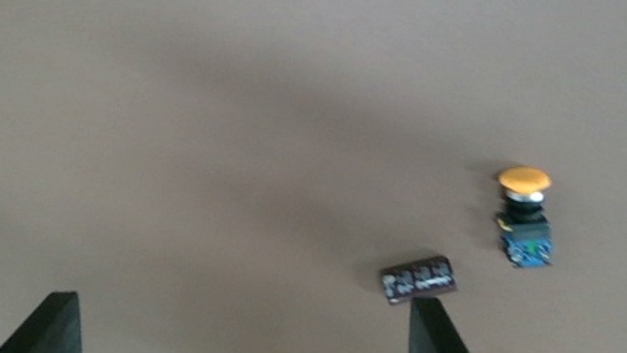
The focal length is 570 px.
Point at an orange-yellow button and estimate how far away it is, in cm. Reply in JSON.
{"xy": [520, 179], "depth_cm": 47.1}
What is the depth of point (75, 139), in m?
0.522
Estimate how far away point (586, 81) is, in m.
0.475
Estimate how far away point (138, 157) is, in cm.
52.0
